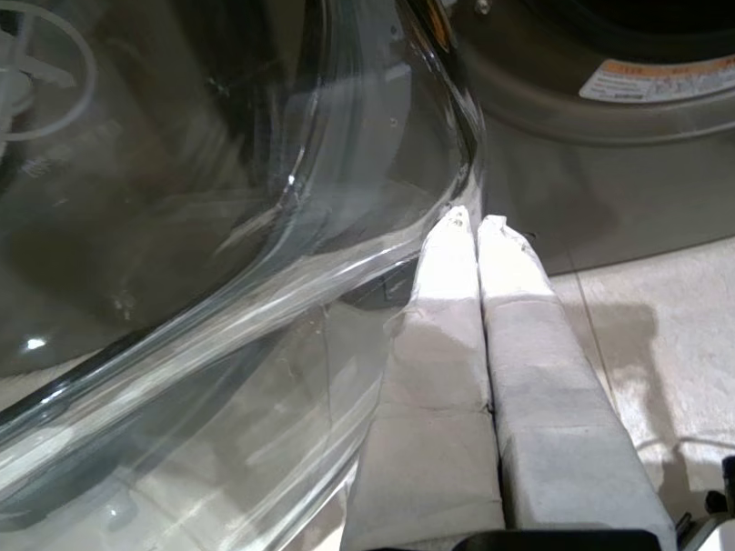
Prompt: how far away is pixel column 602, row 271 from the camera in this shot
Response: Estimated at 80.2 cm.

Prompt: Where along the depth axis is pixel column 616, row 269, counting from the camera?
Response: Roughly 80.2 cm from the viewpoint.

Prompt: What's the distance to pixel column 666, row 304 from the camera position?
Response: That's 77.5 cm.

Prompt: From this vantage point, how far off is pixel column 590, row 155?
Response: I'd estimate 54.7 cm.

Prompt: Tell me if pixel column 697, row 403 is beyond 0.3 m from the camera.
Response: yep

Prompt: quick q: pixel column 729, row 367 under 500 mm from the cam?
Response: nope

